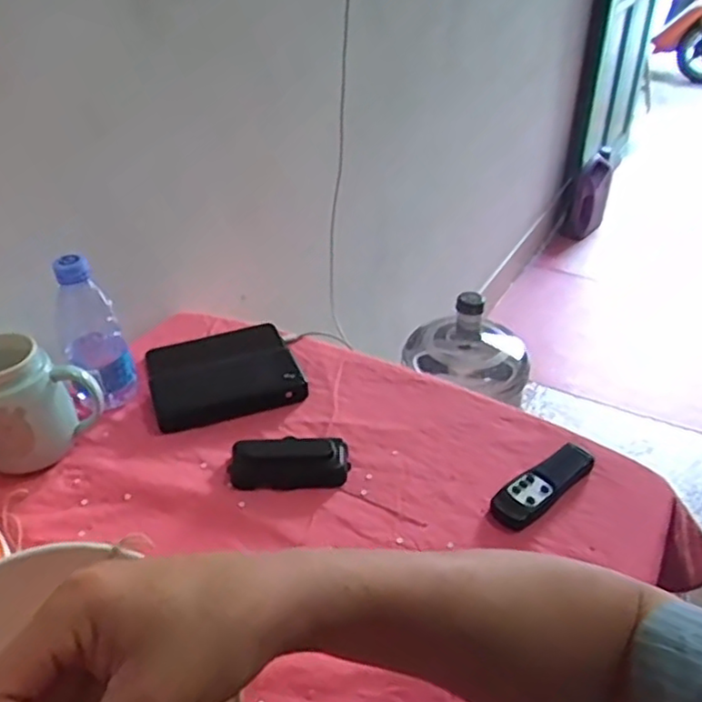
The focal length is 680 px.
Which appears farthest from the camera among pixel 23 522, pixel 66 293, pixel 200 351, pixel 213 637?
pixel 200 351

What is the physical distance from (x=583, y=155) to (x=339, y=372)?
82.27 inches

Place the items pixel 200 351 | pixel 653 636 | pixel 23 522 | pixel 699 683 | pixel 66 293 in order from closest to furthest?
pixel 699 683, pixel 653 636, pixel 23 522, pixel 66 293, pixel 200 351

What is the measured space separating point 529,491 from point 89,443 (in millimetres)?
423

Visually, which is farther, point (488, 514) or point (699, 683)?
point (488, 514)

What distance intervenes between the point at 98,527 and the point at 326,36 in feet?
2.081

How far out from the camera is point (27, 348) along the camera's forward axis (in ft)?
2.055

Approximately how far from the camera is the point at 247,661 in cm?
28.6

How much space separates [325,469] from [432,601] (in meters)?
0.284

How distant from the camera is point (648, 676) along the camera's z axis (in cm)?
37.5

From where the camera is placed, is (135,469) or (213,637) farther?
(135,469)

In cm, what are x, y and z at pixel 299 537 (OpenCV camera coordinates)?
(-4.4, 15.9, 58.1)

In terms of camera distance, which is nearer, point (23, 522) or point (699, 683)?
point (699, 683)

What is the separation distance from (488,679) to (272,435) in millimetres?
349

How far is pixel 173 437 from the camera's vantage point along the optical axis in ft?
2.226

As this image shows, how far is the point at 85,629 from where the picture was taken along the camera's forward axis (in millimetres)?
273

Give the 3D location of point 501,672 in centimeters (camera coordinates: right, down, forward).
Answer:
(8.4, 17.9, 38.2)

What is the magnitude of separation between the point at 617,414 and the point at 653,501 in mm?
1427

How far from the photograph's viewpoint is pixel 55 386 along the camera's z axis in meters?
0.630

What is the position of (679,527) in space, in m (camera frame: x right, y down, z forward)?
(0.317, 0.171, 0.660)

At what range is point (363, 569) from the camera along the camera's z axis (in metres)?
0.331

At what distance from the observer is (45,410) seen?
0.628 m

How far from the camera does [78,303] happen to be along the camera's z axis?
26.28 inches
